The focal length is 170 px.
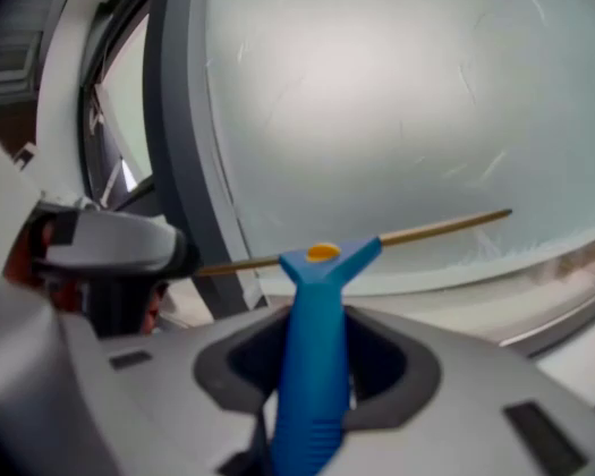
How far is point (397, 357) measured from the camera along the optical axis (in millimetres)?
56

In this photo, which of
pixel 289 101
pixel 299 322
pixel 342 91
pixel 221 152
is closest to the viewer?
pixel 299 322

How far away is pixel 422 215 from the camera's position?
249mm

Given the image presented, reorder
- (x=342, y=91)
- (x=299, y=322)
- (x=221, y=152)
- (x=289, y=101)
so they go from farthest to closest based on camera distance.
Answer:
(x=221, y=152) > (x=289, y=101) > (x=342, y=91) > (x=299, y=322)

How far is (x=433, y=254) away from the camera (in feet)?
0.877

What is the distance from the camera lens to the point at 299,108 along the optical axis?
244 millimetres

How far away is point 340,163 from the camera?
0.862ft

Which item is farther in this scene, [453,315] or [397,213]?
[453,315]

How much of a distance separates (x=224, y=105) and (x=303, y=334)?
40.8 centimetres

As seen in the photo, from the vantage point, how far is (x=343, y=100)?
216 mm

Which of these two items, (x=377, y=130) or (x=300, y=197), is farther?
(x=300, y=197)

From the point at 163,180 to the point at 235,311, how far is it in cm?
30.8

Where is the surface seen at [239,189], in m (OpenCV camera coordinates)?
(-0.126, -0.102, 0.351)

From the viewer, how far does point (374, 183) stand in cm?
25.7

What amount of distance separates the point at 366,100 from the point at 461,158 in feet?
0.608

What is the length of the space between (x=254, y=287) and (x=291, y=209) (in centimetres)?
22.9

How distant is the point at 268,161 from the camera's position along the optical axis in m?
0.304

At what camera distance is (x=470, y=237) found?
0.227m

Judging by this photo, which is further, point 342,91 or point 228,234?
point 228,234

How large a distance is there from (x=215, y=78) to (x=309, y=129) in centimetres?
25.3

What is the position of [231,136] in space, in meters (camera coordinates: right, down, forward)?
(-0.139, -0.205, 0.306)

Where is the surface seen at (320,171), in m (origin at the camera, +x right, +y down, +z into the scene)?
(0.038, -0.116, 0.280)

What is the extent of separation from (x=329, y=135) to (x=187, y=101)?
284 millimetres
